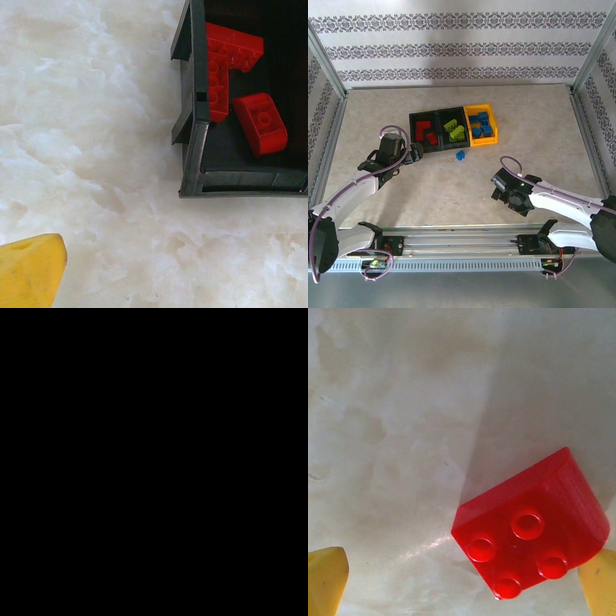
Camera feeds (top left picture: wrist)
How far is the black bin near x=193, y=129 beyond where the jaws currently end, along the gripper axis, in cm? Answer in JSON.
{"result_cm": 8.1}
